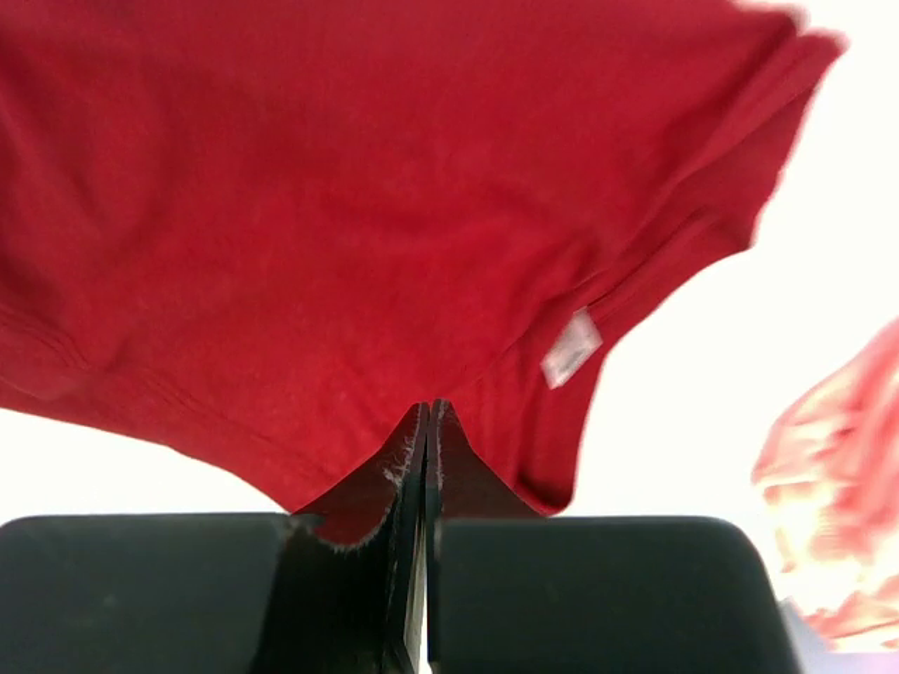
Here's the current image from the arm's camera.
Relative to the camera, the white label sits at a depth of 236 millimetres.
The span of the white label along its longest direction is 31 millimetres.
The pink cloth @ (828, 479) lies at a distance from the white label @ (569, 347) of about 163 millimetres.
